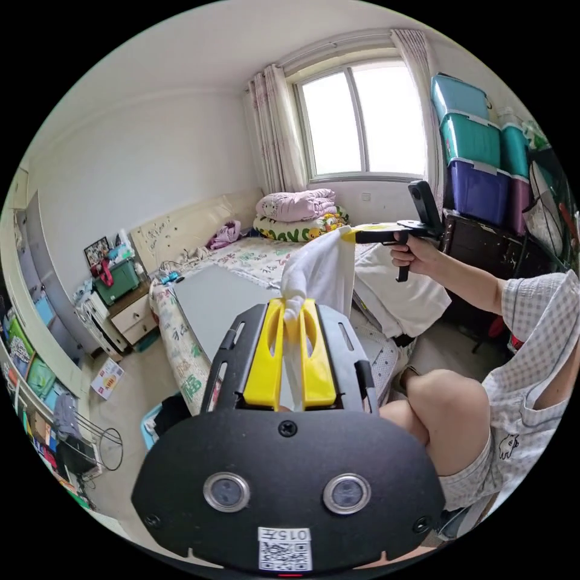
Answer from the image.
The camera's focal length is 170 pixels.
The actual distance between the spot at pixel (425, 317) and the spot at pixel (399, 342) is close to 0.13 meters.
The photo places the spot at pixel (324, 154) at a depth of 1.72 meters.
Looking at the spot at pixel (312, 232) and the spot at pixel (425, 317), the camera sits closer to the spot at pixel (425, 317).
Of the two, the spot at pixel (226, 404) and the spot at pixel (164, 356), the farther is the spot at pixel (164, 356).
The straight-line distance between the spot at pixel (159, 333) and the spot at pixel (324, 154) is 2.87 meters.
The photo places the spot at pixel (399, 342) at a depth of 0.55 meters.
